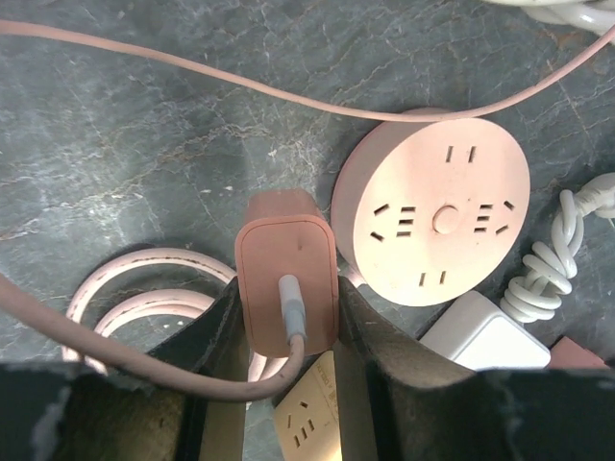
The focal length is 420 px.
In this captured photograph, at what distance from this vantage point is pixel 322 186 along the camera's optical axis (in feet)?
0.692

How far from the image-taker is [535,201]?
261 millimetres

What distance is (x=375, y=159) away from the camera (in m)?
0.187

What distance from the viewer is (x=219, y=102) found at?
0.179 meters

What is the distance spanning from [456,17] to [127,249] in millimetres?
190

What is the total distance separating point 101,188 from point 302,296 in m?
0.115

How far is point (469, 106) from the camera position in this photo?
21.9 centimetres

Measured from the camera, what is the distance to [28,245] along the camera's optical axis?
7.00 inches

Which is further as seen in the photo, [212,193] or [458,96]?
[458,96]

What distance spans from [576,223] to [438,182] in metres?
0.117

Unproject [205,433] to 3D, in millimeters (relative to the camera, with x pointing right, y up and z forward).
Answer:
(-15, -30, 61)

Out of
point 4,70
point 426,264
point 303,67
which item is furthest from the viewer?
point 426,264

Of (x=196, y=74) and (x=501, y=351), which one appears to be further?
(x=501, y=351)

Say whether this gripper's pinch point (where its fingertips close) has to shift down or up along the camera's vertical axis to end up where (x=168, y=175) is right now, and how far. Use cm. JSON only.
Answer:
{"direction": "up", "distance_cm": 4.4}

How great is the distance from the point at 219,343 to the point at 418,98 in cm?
16.9

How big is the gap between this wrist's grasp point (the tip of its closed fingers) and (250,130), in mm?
78

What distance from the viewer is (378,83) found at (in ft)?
0.650

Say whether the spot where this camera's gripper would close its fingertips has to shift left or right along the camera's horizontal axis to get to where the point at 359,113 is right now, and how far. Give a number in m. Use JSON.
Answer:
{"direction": "right", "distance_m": 0.030}

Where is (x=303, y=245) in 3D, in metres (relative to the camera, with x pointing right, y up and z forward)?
(-0.001, -0.004, 0.115)

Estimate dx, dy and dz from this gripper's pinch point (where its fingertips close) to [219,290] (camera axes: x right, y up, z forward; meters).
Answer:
(-0.041, -0.012, 0.067)

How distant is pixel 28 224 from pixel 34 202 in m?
0.011

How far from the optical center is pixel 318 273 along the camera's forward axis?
0.117 m

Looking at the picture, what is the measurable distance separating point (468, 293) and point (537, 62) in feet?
0.450

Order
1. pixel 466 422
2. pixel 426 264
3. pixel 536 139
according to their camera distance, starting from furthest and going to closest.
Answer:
1. pixel 536 139
2. pixel 426 264
3. pixel 466 422

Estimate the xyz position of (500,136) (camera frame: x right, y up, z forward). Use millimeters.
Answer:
(91, 44, 197)

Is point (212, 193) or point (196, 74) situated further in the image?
point (212, 193)

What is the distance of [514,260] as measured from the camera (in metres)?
0.276
